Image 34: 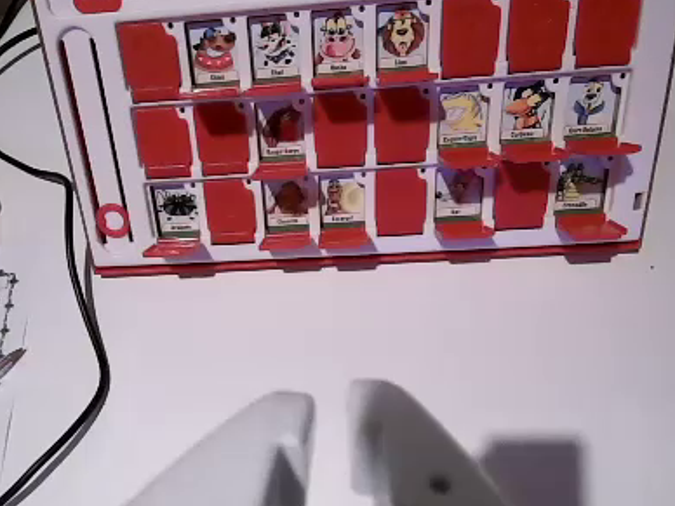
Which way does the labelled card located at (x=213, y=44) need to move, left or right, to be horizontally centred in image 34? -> Right
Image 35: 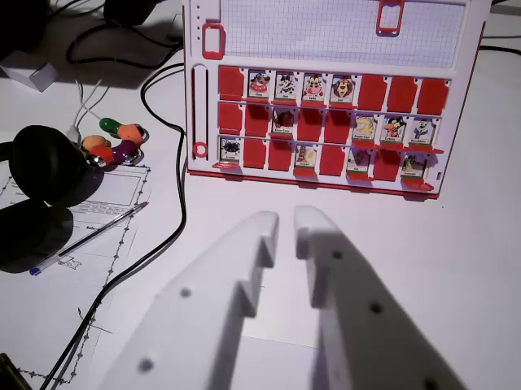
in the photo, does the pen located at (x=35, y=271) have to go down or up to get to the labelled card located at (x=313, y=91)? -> Up
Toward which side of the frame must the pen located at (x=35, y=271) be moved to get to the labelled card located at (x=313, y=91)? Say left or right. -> Right
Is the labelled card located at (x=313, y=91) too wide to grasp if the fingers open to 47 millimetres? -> No
